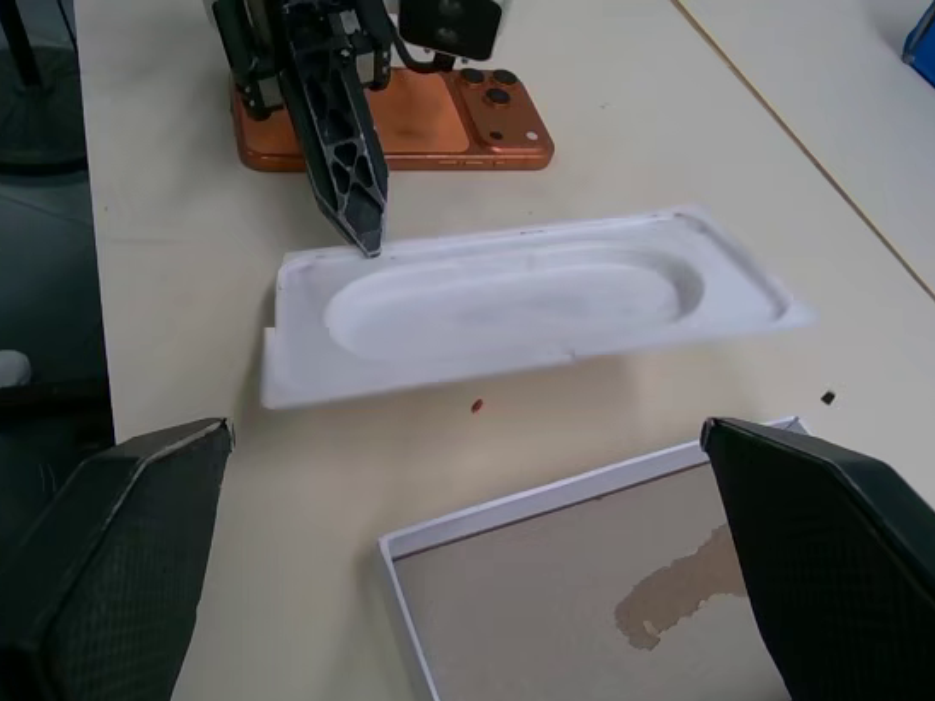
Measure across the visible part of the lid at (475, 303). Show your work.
Actual size ~ 19.4 cm
Edges: (267, 333), (755, 264)
Size in pixels = sqrt((755 - 267)**2 + (333 - 264)**2) = 493 px
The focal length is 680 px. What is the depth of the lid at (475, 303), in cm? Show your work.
Distance from the camera = focal length * actual size / size in pixels = 680 * 19.4 / 493 = 26.8 cm
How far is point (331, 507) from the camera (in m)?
0.226
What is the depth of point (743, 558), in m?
0.092
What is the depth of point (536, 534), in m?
0.223
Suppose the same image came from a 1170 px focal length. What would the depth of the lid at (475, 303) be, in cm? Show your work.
Distance from the camera = focal length * actual size / size in pixels = 1170 * 19.4 / 493 = 46.0 cm
